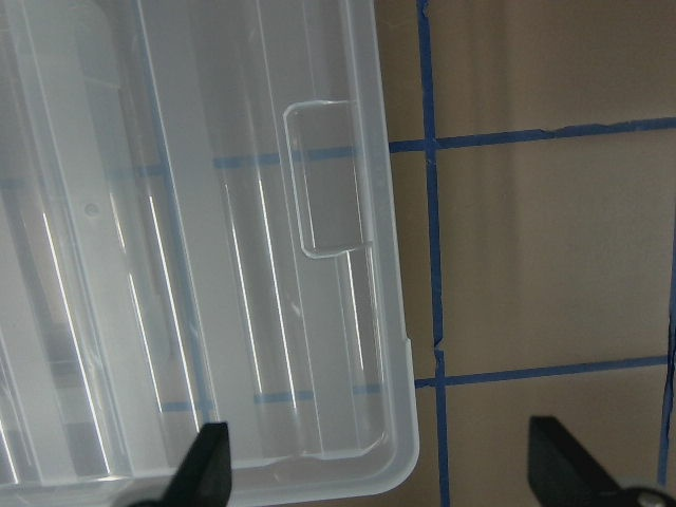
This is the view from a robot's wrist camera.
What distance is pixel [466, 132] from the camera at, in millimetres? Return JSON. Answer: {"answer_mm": 452}
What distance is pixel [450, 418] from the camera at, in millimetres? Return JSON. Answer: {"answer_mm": 519}
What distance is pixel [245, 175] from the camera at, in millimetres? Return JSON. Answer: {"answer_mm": 456}
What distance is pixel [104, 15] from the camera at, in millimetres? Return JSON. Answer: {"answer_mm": 419}
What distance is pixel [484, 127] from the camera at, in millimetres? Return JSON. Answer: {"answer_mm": 451}
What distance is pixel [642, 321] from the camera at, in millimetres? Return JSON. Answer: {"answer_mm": 500}
